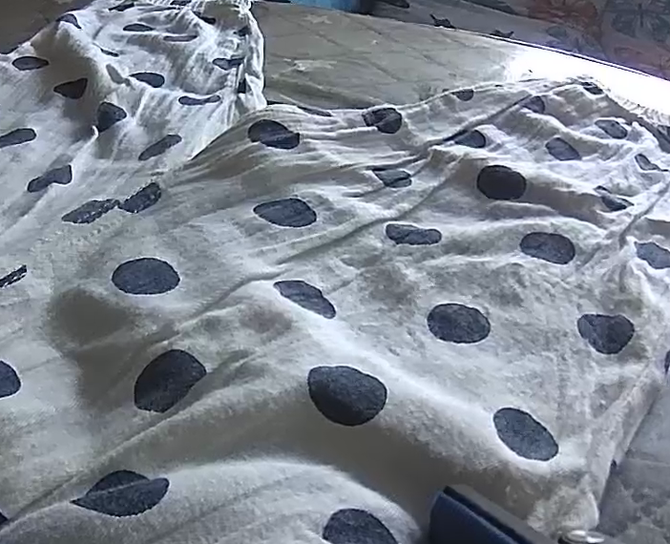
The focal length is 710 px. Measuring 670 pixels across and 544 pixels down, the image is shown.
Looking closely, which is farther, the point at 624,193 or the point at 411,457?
the point at 624,193

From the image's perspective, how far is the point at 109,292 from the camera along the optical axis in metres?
0.198

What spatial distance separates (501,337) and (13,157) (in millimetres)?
208

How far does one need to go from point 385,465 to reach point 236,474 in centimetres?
3.3

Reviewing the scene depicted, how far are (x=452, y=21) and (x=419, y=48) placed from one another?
3.934ft

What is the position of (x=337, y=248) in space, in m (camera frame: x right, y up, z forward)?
(0.001, 0.008, 0.231)

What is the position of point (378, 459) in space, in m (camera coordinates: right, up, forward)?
(0.010, -0.041, 0.153)

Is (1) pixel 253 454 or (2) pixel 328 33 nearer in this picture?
(1) pixel 253 454

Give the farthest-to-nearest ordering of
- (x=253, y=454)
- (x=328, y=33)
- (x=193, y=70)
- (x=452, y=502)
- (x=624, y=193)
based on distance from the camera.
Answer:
(x=328, y=33) → (x=193, y=70) → (x=624, y=193) → (x=253, y=454) → (x=452, y=502)

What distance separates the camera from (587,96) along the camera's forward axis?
0.381m

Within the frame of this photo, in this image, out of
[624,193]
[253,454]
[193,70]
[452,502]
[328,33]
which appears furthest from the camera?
[328,33]

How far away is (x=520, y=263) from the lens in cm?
23.1

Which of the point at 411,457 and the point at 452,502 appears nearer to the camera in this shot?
the point at 452,502

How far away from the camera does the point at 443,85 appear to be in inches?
15.00

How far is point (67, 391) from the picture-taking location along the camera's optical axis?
0.163 metres

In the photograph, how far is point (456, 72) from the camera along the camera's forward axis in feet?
1.328

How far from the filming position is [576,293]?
8.67 inches

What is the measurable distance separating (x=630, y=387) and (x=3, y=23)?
45.4 centimetres

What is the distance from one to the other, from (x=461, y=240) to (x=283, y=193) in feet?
0.219

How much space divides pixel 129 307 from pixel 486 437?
0.103 metres

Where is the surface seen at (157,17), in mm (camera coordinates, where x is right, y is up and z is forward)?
(-115, 177, 455)

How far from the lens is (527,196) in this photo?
0.284 metres

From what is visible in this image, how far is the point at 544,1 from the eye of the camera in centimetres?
154.4
